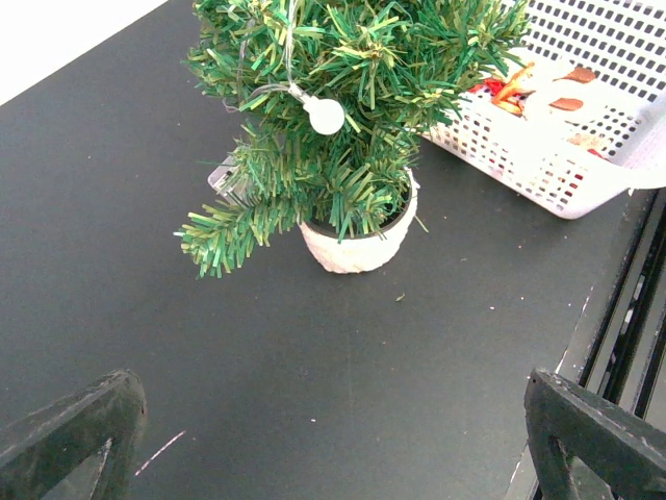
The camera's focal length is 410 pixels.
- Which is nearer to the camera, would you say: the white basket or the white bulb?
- The white bulb.
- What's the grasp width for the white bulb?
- 15 mm.
